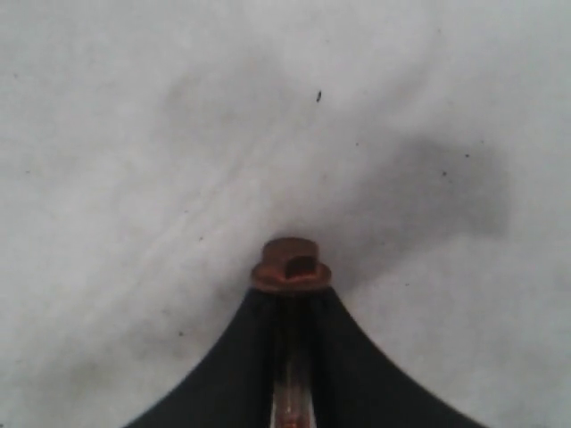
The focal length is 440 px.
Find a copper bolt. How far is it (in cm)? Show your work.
Position in the image: (291, 265)
Edge pixels: (257, 265), (325, 265)
Span in pixels = 325 - 257 = 68 px
Real span ≈ 1.8 cm
Distance from the camera = focal length × real span / span in pixels = 440 × 1.8 / 68 = 11.6 cm
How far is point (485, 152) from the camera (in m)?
0.128
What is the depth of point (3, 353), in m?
0.114
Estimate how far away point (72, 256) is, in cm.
11.3
